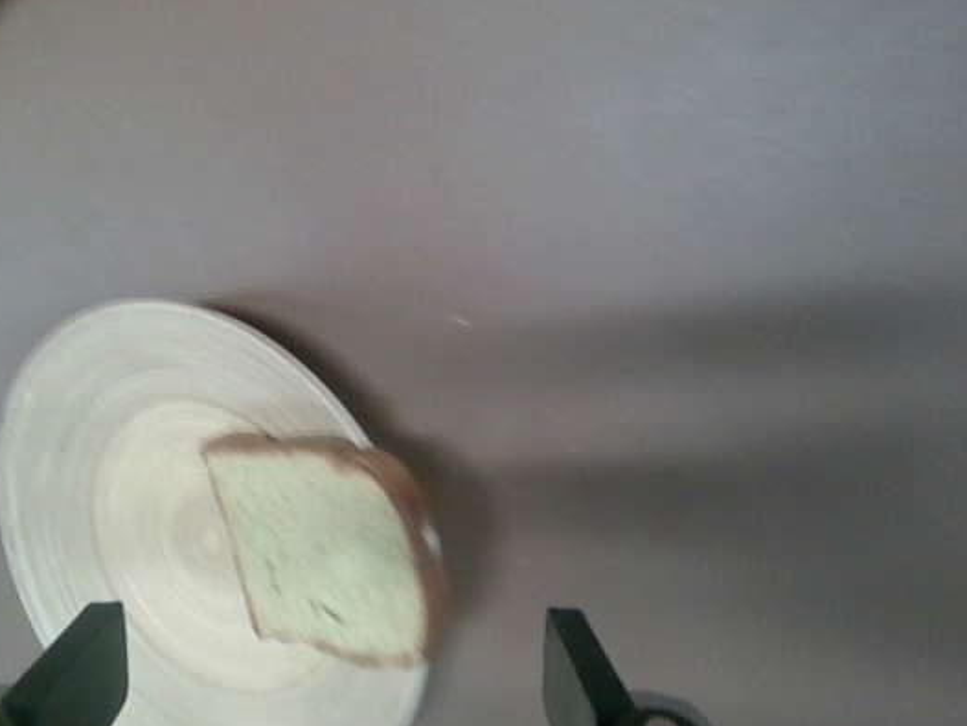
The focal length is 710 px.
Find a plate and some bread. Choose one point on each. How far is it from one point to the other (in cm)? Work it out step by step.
Plate: at (243, 717), depth ~ 43.1 cm
Bread: at (337, 552), depth ~ 33.0 cm
Difference across the image ~ 14.3 cm
Depth difference = 43.1 - 33.0 = 10.1 cm
Distance = sqrt(difference across the image**2 + depth difference**2) = sqrt(14.3**2 + 10.1**2) = 17.5 cm
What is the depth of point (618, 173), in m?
0.297
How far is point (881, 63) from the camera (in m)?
0.252
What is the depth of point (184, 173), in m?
0.394
